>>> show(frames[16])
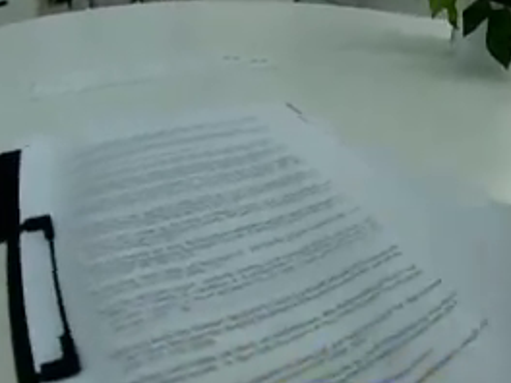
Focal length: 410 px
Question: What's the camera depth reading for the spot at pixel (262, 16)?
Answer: About 784 millimeters.

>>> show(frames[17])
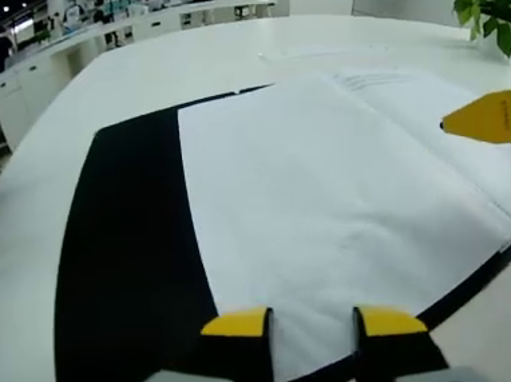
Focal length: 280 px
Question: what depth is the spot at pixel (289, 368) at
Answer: About 104 millimeters.

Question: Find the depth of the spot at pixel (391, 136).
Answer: About 211 millimeters.

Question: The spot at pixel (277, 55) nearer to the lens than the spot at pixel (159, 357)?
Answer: Nope.

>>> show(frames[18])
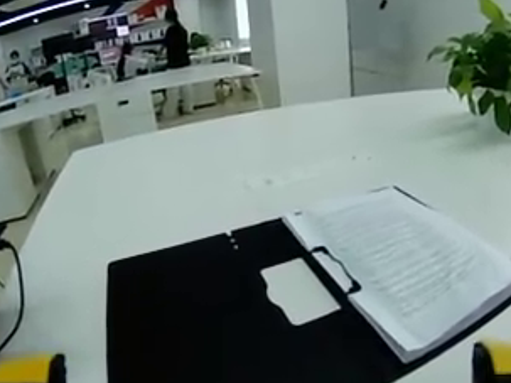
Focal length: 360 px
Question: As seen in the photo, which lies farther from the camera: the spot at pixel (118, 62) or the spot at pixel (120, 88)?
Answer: The spot at pixel (118, 62).

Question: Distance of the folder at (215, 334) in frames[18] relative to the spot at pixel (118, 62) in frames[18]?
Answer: About 4448 millimeters.

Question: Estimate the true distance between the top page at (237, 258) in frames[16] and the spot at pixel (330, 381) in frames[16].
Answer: About 68 millimeters.

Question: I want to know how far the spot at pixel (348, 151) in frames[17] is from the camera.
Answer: About 206 millimeters.

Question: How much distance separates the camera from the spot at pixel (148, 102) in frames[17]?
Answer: About 349 millimeters.

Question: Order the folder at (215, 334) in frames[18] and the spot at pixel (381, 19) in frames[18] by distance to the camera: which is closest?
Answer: The folder at (215, 334) in frames[18].

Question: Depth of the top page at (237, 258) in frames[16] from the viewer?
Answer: About 172 millimeters.

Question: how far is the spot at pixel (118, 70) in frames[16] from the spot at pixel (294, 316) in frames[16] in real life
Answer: About 374 millimeters.

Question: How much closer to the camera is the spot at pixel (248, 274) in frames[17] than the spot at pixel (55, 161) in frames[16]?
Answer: 93 millimeters.

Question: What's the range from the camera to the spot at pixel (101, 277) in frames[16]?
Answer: About 161 millimeters.

